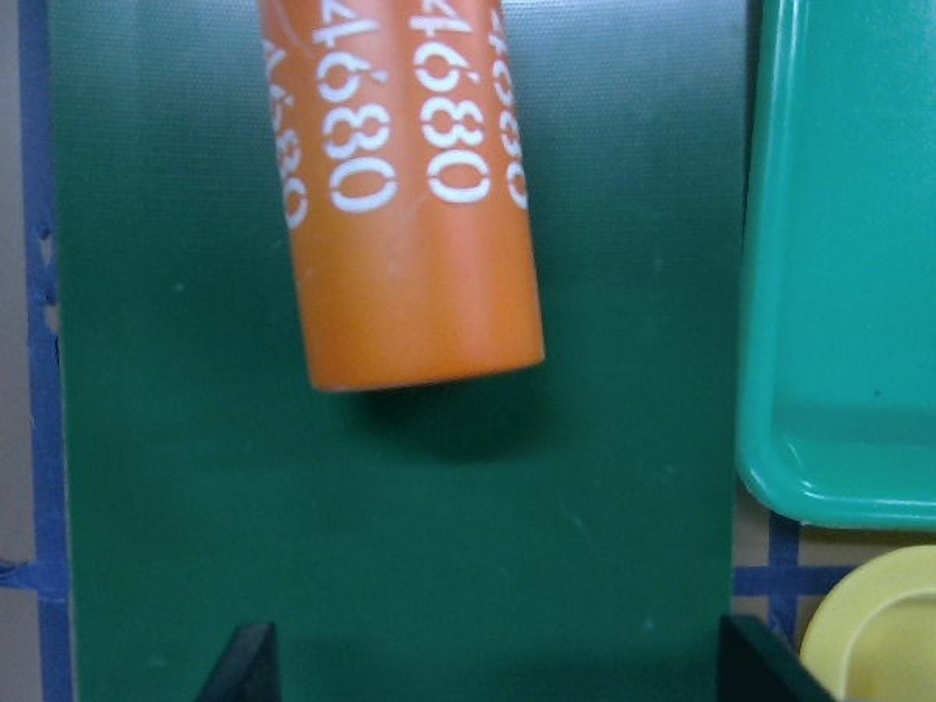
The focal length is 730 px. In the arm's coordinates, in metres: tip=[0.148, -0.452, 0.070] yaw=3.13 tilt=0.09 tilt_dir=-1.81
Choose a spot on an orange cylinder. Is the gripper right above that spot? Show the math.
Orange cylinder: pixel (393, 116)
Where the gripper would land: (491, 628)
Offset right in the picture ≈ -0.017 m
Offset up in the picture ≈ 0.101 m
Picture right, in the arm's axes = (cos(yaw), sin(yaw)) = (cos(3.13), sin(3.13)) = (-1.000, 0.012)
Picture up, in the arm's axes = (-sin(yaw), cos(yaw)) = (-0.012, -1.000)
Move = offset right * picture right + offset up * picture up = -0.017 * (-1.000, 0.012) + 0.101 * (-0.012, -1.000) = (0.016, -0.101) m
Goal = tip + move = (0.148, -0.452) + (0.016, -0.101) = (0.164, -0.553) m
Length of the move = sqrt(0.016^2 + (-0.101)^2) = 0.102 m
Lined up (within 0.02 m)? 0.102 >= 0.02, so no
